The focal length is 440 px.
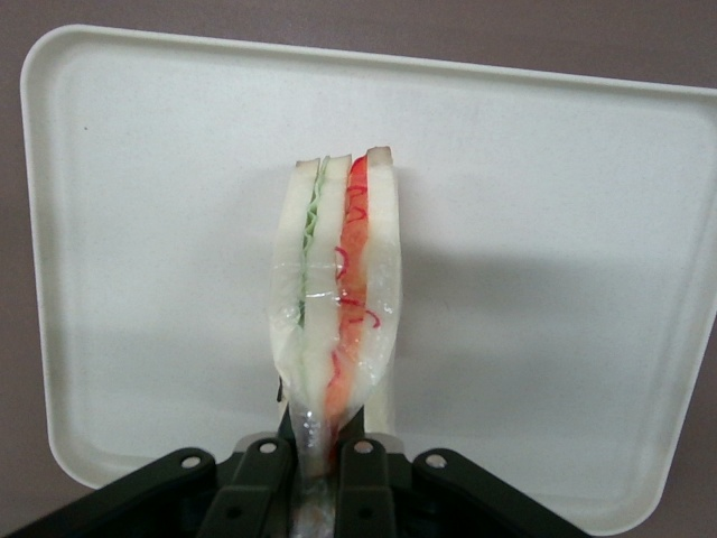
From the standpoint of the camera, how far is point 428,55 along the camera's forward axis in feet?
0.729

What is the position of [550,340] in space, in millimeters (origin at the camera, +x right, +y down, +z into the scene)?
(112, 39, 256)

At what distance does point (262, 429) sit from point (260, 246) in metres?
0.117

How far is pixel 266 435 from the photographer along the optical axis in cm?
12.3

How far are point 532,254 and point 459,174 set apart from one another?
0.062 m

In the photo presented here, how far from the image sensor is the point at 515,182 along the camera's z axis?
0.236 m

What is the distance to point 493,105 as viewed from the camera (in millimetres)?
227

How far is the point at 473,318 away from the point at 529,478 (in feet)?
0.379

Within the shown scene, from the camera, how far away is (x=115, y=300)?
254 millimetres

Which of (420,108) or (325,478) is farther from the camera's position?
(420,108)

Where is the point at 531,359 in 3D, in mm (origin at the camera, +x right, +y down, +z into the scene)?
(101, 50, 259)

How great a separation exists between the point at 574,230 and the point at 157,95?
0.237m

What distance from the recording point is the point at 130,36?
0.710 feet

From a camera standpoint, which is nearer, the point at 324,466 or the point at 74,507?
the point at 74,507

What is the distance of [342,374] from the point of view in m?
0.148

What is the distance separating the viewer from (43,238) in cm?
24.2

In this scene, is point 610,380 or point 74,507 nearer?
point 74,507

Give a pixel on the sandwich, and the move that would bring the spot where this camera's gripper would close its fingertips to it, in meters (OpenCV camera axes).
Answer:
(337, 325), offset (0.004, -0.034, -0.008)
